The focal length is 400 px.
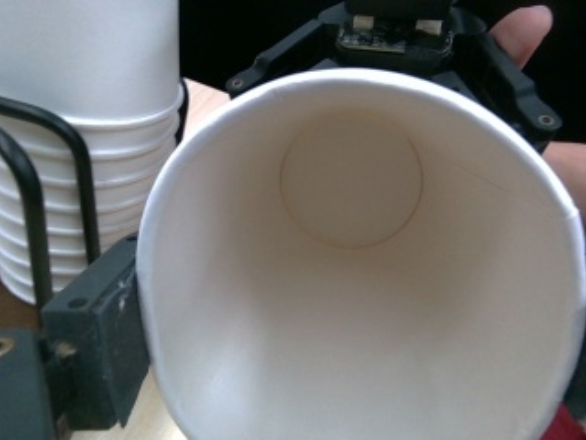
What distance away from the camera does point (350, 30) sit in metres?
0.180

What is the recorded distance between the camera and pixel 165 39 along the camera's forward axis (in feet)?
0.532

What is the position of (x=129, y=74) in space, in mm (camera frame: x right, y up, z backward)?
(-64, 57, -154)

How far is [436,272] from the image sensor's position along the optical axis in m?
0.110

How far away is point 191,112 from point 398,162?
0.378m

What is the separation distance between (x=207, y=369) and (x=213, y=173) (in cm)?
4.3

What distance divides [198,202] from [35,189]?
0.081 meters

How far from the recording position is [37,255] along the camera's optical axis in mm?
144

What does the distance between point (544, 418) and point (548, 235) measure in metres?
0.032

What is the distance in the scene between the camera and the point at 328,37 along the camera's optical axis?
185 mm

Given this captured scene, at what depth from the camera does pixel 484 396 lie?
0.080 m

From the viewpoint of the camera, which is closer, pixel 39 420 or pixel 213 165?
pixel 39 420

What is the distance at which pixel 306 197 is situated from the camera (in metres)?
0.147

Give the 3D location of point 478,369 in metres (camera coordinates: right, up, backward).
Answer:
(0.039, -0.032, -0.084)

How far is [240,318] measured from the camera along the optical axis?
10.3cm

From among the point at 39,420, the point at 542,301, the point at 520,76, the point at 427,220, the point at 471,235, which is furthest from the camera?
the point at 520,76

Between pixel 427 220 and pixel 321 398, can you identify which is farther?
pixel 427 220
